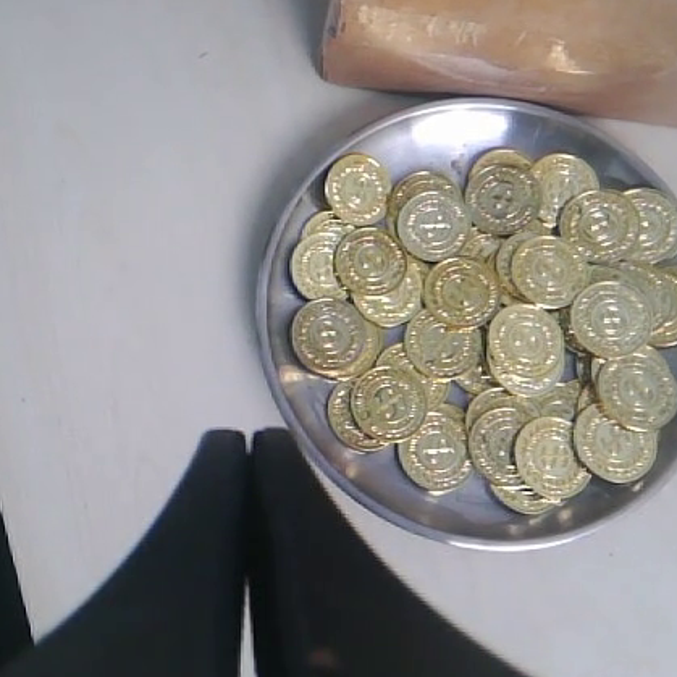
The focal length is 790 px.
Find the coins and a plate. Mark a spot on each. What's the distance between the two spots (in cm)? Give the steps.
Coins: pixel (488, 306), depth ≈ 36.4 cm
Plate: pixel (362, 477), depth ≈ 35.2 cm
Gap in the image plane ≈ 9.5 cm
Depth gap = 36.4 − 35.2 = 1.2 cm
Distance = √(gap in the image plane² + depth gap²) = √(9.5² + 1.2²) = 9.6 cm
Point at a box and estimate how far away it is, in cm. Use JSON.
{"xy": [538, 5], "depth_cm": 30.2}
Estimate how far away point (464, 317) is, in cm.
36.5
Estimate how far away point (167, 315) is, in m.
0.378
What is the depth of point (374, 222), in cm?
37.8
